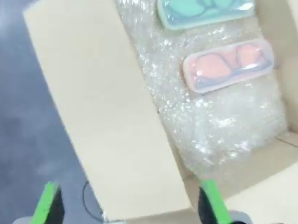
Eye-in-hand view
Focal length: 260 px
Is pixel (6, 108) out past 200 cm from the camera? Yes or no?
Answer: No
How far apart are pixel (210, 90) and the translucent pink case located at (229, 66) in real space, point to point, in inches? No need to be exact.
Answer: 2
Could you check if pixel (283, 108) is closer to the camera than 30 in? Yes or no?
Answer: Yes
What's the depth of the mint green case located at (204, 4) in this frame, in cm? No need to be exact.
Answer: 40
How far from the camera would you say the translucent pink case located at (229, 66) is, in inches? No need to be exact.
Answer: 17
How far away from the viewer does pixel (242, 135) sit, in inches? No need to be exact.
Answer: 17
